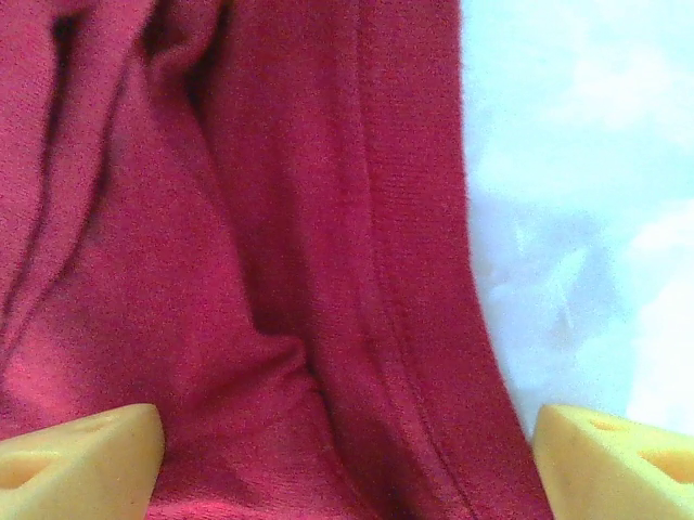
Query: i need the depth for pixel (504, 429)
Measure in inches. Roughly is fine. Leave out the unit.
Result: 4
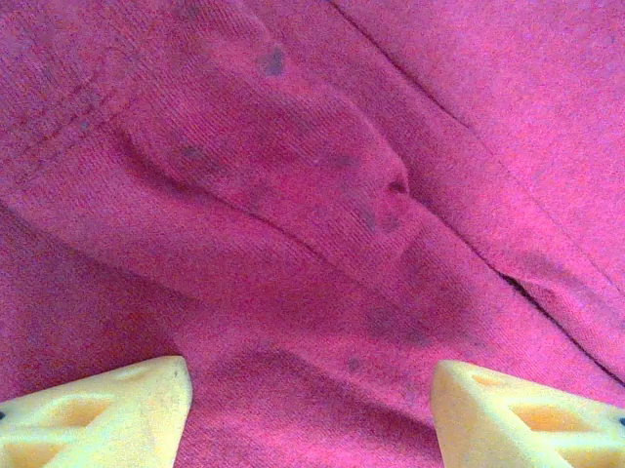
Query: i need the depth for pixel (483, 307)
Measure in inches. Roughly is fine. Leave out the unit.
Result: 5
